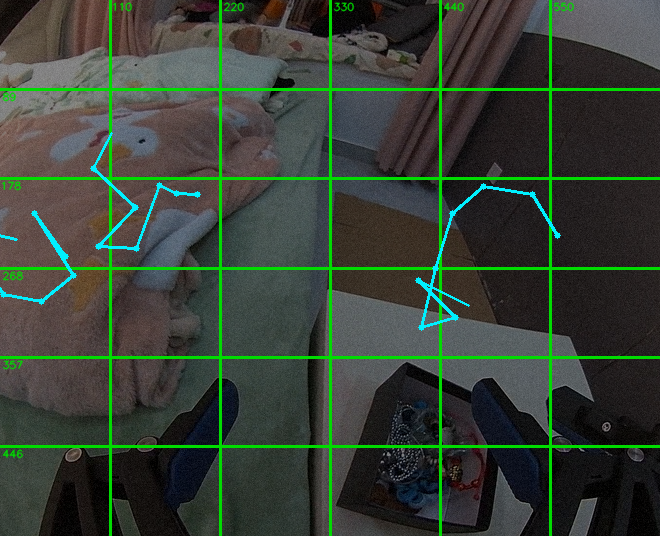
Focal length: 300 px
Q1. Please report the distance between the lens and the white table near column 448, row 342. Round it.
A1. The camera is 32 cm from the white table near column 448, row 342.

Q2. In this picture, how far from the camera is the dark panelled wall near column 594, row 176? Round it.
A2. 66 cm from the camera.

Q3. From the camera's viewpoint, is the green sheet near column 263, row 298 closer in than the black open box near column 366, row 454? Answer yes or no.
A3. No

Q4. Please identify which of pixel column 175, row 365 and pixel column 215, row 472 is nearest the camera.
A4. That's pixel column 215, row 472.

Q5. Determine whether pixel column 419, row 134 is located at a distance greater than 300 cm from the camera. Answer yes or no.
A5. No

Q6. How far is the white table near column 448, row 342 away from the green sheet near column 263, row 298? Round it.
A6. It comes to 21 cm.

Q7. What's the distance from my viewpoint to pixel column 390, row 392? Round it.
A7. Maybe 21 cm.

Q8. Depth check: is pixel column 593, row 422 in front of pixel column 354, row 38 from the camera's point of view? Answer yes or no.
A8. Yes

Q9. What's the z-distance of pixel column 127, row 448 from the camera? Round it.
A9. I'd estimate 16 cm.

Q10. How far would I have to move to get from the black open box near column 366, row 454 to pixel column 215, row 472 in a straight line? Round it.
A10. About 11 cm.

